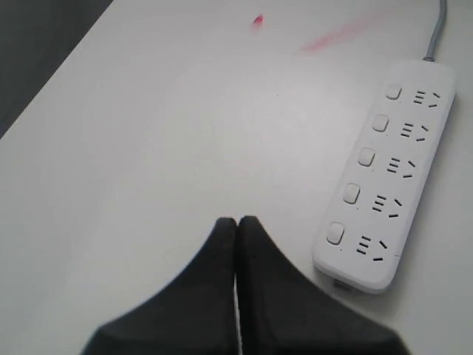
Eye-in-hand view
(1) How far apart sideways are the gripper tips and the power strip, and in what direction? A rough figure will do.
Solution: Approximately 0.14 m right.
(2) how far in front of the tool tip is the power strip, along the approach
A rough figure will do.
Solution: Around 0.22 m to go.
